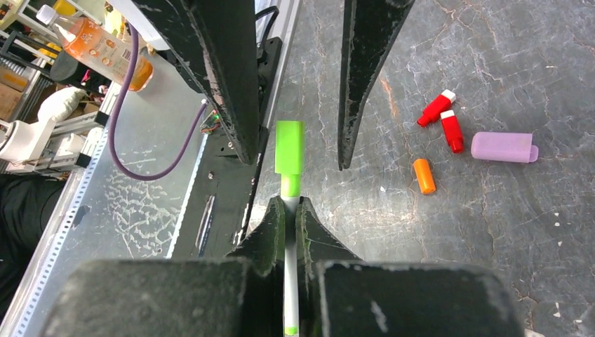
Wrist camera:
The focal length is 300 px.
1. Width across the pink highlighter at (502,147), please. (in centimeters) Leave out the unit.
2.2
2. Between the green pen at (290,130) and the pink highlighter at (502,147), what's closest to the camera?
green pen
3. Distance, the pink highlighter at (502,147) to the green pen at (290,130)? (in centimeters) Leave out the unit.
19.7
